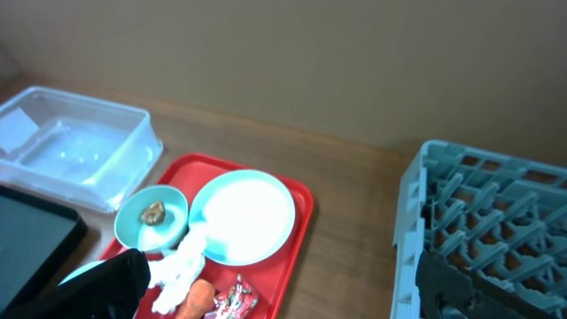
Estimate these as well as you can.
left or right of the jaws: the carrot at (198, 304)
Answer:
left
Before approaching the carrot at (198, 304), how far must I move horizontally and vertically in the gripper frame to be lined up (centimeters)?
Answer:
left by 11.7, down by 28.0
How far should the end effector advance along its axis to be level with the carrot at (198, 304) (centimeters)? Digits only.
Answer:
20.6
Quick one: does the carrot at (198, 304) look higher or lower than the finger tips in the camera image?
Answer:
lower
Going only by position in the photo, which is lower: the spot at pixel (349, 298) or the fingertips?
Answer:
the spot at pixel (349, 298)
